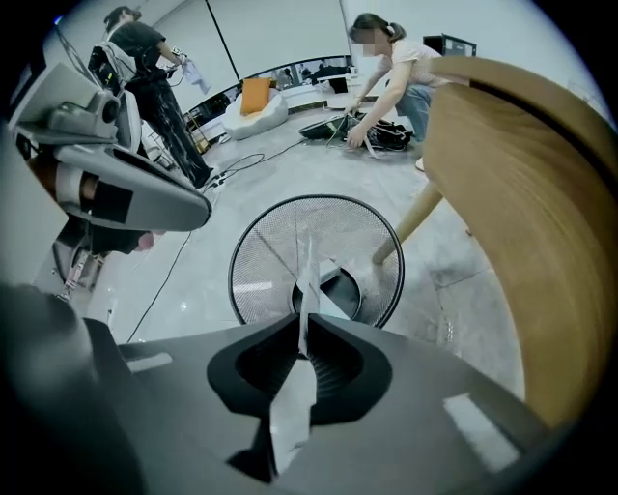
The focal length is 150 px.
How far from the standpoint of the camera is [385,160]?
2.272 feet

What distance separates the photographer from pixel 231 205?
2.507 ft

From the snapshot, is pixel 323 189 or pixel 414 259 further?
pixel 323 189

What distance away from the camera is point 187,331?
0.426 metres

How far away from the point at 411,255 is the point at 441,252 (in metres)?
0.115

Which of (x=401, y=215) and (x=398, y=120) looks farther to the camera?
(x=398, y=120)

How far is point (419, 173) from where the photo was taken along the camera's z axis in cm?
59.4

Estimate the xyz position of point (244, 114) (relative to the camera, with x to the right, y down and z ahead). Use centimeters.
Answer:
(-84.4, -175.3, 149.5)

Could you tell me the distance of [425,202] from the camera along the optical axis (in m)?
0.204

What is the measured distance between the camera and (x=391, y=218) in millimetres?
497

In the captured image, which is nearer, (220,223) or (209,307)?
(209,307)

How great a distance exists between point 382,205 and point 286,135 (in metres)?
1.250

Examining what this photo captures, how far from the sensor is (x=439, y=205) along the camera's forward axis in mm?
476

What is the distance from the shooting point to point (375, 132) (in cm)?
71.1

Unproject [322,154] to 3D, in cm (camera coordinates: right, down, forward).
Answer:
(9.5, -58.3, 85.6)

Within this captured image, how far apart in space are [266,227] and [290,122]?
2.002 meters

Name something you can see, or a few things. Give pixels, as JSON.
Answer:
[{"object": "white paper strip", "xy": [306, 281]}]

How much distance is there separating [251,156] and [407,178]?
3.920 ft
